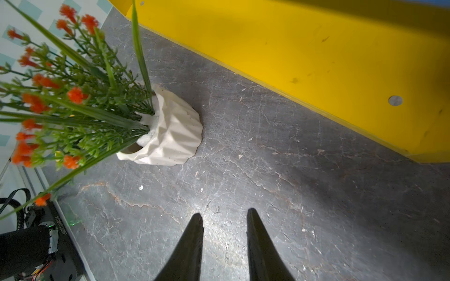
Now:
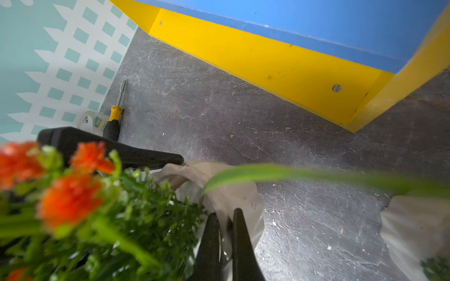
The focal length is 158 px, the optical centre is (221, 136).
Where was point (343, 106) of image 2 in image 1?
[405, 126]
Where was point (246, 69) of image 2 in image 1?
[260, 68]
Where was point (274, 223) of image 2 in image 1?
out of view
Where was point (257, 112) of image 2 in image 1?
[275, 125]
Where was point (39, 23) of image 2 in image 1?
out of view
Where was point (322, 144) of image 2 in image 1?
[373, 176]
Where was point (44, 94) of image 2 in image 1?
out of view
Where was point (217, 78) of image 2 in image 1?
[219, 78]
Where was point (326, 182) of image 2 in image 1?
[382, 231]
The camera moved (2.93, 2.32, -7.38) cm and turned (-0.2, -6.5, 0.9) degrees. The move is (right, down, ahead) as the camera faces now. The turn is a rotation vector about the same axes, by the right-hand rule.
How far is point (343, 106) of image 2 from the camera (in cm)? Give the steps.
In image 1: (405, 126)
Lens distortion: small
Without the rotation = (405, 126) rotated by (0.2, 6.5, -0.9) degrees = (454, 120)
Parallax in x = 454 - 343 = 111 px
Pixels from centre = 454 - 221 = 233 px
Depth = (focal length × move right - pixels from centre × move ahead) / parallax = (158 × 2.93 - 233 × (-7.38)) / 111 = (462.94 - (-1719.54)) / 111 = 2182.48 / 111 = 19.7 cm
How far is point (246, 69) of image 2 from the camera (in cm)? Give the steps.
In image 1: (260, 68)
Lens distortion: small, but non-square pixels can throw off triangulation
Estimated depth ≈ 27.0 cm
